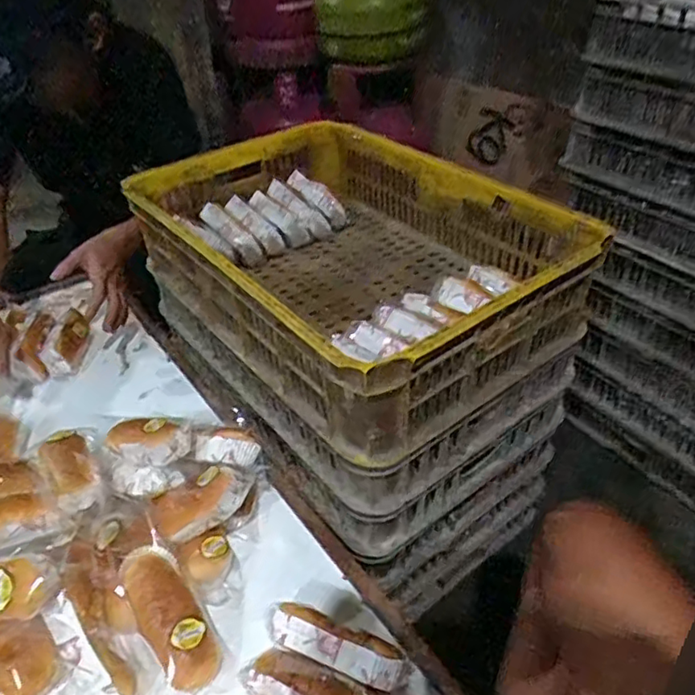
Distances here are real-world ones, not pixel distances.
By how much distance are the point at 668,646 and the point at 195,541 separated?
48.0 cm

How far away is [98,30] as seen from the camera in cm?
109.6

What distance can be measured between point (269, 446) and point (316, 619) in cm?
30.0

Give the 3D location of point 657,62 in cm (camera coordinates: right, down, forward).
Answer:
(39.6, -36.4, 75.7)

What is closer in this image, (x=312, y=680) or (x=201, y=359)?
(x=312, y=680)

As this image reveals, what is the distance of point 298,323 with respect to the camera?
1.987 ft

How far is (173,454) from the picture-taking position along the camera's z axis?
692 millimetres

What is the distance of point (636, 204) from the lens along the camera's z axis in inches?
39.81

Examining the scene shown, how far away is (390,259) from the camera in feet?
3.15

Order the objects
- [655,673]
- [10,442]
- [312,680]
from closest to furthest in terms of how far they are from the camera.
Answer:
[655,673]
[312,680]
[10,442]

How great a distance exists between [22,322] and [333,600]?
75.1 cm

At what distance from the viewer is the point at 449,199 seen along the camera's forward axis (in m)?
0.97

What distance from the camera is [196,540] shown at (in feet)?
2.22

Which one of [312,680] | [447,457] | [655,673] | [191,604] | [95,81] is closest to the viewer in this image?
[655,673]

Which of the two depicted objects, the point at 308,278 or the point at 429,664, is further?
the point at 308,278

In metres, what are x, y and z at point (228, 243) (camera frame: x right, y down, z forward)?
(-0.186, -0.164, 0.931)

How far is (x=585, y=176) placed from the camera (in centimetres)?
108.8

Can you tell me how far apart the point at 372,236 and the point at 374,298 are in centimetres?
18.6

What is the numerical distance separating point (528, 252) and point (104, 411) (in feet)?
2.33

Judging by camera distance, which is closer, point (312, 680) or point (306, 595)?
point (312, 680)

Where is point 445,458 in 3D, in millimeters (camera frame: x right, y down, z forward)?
(122, 139, 740)

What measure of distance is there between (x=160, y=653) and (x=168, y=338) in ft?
1.92

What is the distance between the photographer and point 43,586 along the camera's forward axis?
22.24 inches
